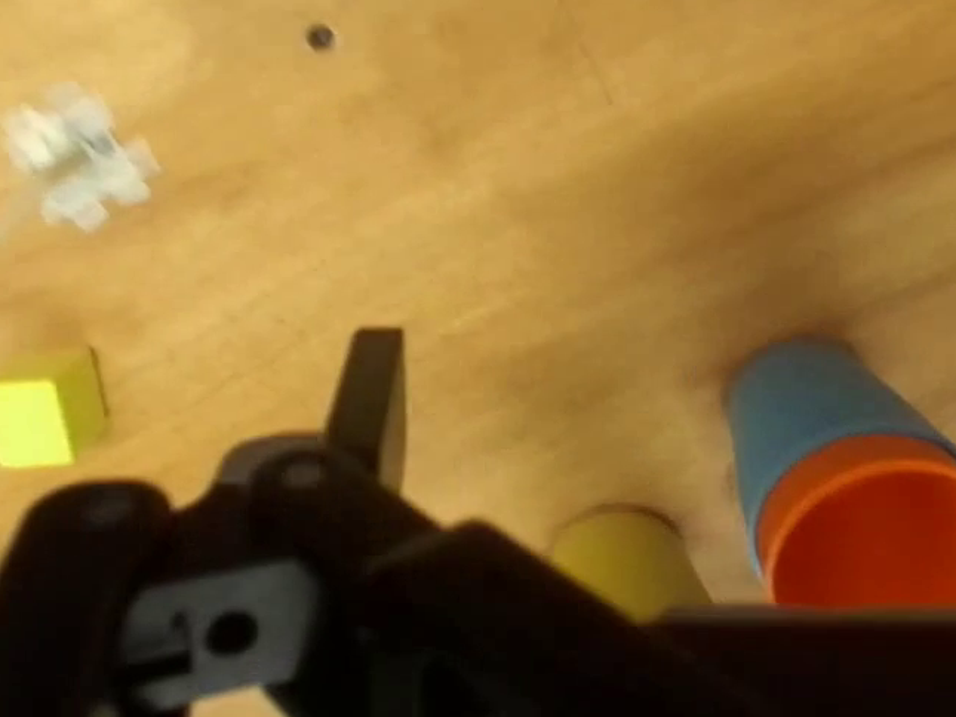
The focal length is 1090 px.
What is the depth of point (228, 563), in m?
0.111
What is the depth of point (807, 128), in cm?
39.0
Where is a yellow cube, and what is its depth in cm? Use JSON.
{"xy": [45, 411], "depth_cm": 39.6}
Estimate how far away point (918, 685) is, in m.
0.088
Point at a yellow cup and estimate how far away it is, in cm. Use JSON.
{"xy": [618, 551], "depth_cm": 40.9}
